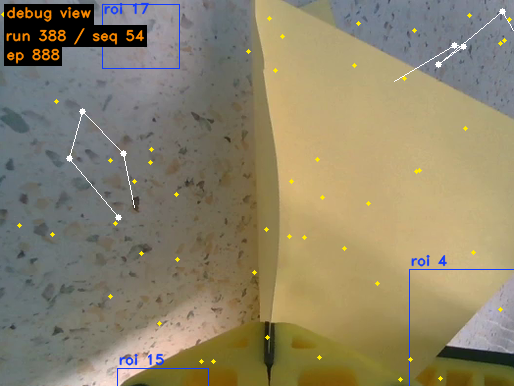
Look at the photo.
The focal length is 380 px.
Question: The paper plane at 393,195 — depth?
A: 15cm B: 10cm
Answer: B

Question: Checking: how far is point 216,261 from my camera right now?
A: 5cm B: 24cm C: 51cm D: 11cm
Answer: D

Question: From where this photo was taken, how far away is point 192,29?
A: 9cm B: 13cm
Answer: A

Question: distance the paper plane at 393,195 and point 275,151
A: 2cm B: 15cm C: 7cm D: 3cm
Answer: D

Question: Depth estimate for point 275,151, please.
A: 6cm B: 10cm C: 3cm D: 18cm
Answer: B

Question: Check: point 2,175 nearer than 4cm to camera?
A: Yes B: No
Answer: B

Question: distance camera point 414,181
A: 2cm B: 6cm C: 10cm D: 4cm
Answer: C

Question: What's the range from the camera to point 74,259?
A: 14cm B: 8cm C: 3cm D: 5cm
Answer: B

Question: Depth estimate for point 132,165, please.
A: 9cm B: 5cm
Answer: A

